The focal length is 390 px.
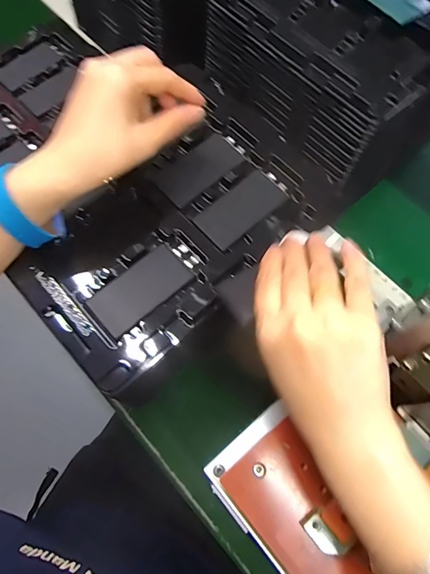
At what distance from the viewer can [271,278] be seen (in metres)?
0.255

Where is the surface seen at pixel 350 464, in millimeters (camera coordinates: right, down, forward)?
(75, 98, 214)

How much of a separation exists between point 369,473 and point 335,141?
0.963 feet

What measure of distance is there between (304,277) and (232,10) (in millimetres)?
286

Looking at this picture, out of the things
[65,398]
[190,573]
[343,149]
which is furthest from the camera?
[65,398]

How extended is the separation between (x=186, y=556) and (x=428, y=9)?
66.1 centimetres

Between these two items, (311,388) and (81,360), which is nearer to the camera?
(311,388)

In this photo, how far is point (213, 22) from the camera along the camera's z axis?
1.290 feet

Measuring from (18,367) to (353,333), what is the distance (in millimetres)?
724

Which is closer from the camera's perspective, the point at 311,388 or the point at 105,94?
the point at 311,388

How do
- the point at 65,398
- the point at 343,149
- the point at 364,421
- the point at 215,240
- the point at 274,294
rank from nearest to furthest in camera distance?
1. the point at 364,421
2. the point at 274,294
3. the point at 215,240
4. the point at 343,149
5. the point at 65,398

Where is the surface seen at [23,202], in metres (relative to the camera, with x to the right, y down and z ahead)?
(-0.137, -0.060, 0.275)

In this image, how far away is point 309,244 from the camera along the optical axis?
0.272 meters

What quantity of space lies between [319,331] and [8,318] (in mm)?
668

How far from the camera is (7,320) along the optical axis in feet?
2.346

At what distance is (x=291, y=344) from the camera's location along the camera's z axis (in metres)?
0.220

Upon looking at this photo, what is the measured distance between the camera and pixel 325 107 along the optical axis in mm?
353

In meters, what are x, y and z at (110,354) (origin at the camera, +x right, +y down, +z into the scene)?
(-0.080, 0.051, 0.297)

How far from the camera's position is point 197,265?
334mm

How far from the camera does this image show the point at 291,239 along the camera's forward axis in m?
0.283

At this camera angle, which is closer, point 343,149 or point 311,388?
point 311,388

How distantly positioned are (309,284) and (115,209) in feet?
0.700

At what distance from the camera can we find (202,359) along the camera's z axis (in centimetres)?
42.0
